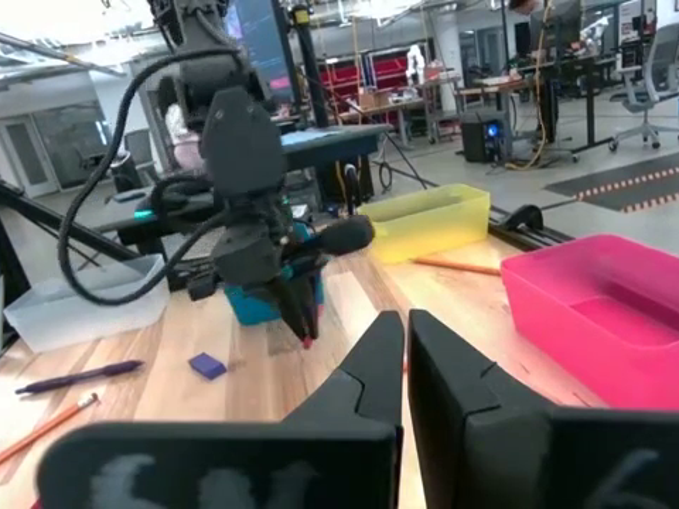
From the viewpoint of this photo, pixel [118, 407] is 457 millimetres away.
Between pixel [608, 167] and pixel [75, 307], the lens is nearest to pixel [75, 307].
In this image, the depth of pixel [454, 286] is roughly 561 millimetres.
Going straight from pixel [118, 407] to pixel [221, 294] covers 255 millimetres.
